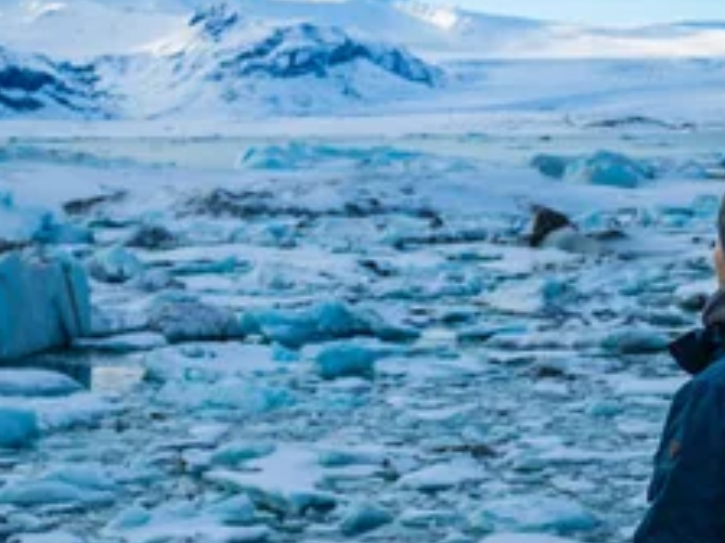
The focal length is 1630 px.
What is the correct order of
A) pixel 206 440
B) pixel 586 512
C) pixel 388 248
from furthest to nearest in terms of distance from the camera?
1. pixel 388 248
2. pixel 206 440
3. pixel 586 512

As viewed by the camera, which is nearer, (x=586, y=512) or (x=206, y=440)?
(x=586, y=512)

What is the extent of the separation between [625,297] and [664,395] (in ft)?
11.6

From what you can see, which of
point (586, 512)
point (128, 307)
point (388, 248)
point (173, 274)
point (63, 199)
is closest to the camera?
point (586, 512)

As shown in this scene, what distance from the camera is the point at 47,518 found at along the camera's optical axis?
5.04 meters

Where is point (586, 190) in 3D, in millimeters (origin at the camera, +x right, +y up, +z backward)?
(2855, 1034, -20651)

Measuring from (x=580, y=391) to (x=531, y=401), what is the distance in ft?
1.15

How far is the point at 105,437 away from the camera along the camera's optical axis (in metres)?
6.29

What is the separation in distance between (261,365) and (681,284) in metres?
4.27

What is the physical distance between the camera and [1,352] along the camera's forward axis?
8.08 meters

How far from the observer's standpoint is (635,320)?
958cm

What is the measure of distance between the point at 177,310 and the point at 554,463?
3.98 metres

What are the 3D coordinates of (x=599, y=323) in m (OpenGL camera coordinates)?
(1.40, -0.31, -9.55)

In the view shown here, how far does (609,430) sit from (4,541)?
257 cm

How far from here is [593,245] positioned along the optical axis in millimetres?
13773

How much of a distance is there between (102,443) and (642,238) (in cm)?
885

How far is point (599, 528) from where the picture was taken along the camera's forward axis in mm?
4845

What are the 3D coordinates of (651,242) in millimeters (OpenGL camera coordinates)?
(2514, 254, -14096)

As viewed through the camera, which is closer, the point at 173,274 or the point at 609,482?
the point at 609,482

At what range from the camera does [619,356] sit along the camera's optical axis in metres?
8.33

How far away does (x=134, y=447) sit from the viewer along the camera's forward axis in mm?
6115

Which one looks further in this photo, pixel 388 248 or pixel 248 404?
pixel 388 248

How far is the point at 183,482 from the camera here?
5521 millimetres
